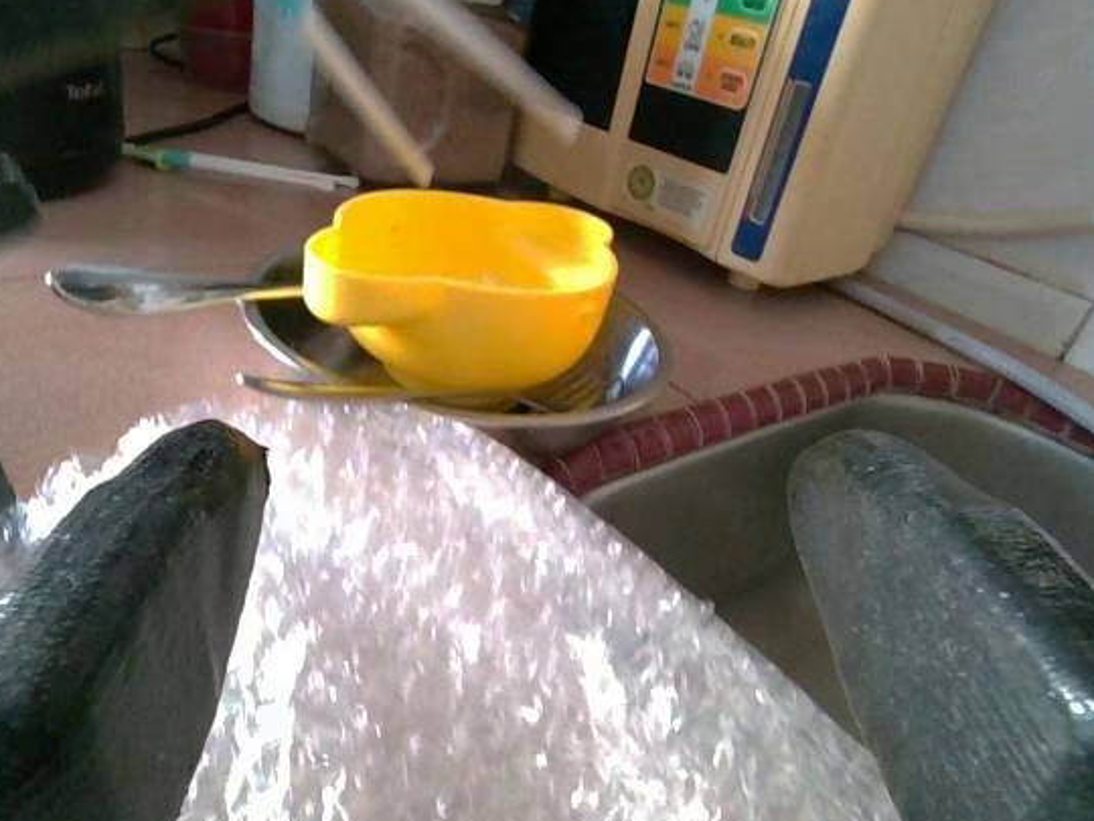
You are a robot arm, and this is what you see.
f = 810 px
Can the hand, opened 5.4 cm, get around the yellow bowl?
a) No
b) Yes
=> a
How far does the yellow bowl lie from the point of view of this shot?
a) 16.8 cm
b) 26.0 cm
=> b
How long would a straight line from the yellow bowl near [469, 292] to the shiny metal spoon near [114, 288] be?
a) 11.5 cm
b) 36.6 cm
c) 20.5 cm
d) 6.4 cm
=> a
